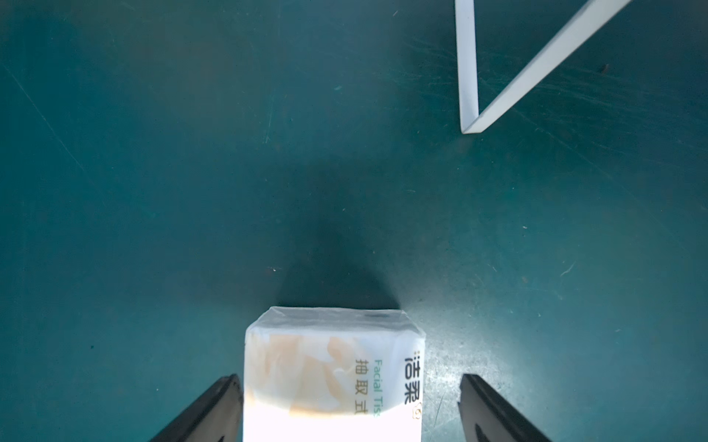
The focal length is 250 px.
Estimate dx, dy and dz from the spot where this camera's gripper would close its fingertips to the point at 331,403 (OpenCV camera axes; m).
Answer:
(-0.009, 0.021, 0.016)

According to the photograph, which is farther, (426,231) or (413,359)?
(426,231)

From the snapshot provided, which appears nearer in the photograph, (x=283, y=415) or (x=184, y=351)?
(x=283, y=415)

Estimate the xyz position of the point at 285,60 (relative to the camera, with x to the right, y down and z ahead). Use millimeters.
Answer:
(-42, -104, 159)

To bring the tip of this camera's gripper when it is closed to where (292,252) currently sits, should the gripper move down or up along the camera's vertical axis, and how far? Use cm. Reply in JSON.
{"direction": "up", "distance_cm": 3.8}

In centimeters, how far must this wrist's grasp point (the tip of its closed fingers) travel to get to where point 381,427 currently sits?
3.9

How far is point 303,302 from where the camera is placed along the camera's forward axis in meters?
0.163

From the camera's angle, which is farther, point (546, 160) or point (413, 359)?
point (546, 160)

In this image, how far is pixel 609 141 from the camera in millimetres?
161

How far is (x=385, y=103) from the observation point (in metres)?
0.160

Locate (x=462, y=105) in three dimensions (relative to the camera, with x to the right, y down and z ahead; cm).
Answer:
(7.3, -7.7, 15.9)

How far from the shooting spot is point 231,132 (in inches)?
6.28

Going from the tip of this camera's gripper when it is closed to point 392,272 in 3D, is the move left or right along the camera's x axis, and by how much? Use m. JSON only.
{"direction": "right", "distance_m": 0.027}

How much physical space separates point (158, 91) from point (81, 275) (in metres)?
0.122

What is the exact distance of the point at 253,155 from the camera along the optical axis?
0.160 m

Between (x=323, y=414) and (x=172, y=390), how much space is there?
119 mm

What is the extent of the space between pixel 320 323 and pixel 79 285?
6.51 inches

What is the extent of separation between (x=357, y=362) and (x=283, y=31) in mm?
188

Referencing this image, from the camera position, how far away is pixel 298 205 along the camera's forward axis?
16.1cm

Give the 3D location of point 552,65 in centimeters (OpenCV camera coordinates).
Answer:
(7.4, -5.8, 9.1)

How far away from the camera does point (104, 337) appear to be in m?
0.162

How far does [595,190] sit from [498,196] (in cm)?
6.4

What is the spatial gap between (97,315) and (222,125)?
14.2cm

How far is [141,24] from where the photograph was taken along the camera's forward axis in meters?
0.158

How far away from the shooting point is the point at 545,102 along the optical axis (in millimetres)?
160
